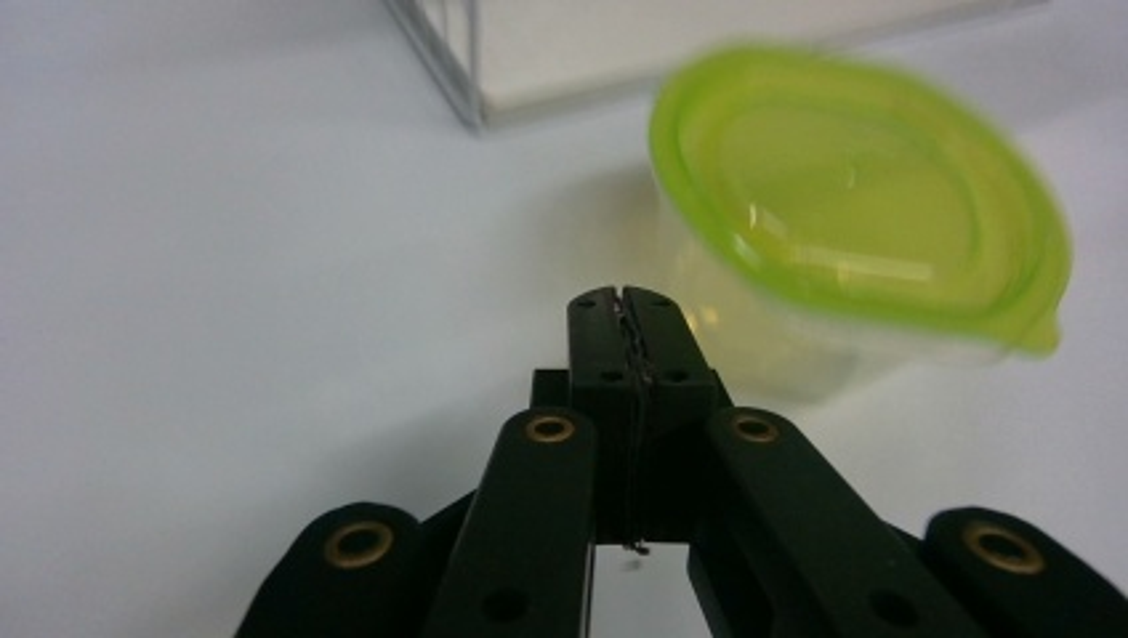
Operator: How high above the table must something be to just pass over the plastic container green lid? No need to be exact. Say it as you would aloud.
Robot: six centimetres
